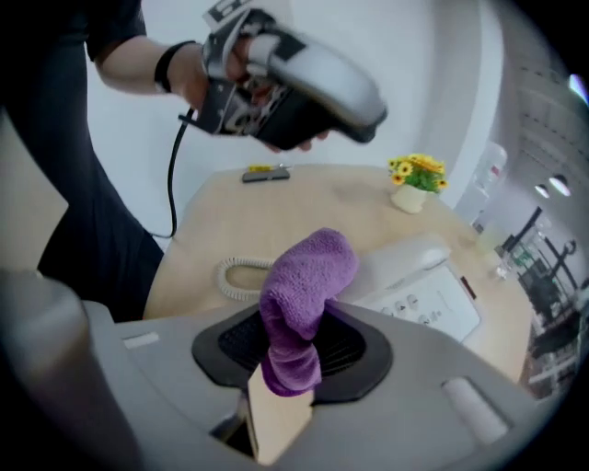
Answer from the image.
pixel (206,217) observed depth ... 310 mm
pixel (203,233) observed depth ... 271 mm
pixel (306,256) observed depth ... 95 mm
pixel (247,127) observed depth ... 116 mm
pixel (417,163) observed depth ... 270 mm
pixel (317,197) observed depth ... 389 mm
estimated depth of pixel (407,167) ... 277 mm
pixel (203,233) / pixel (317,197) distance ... 304 mm
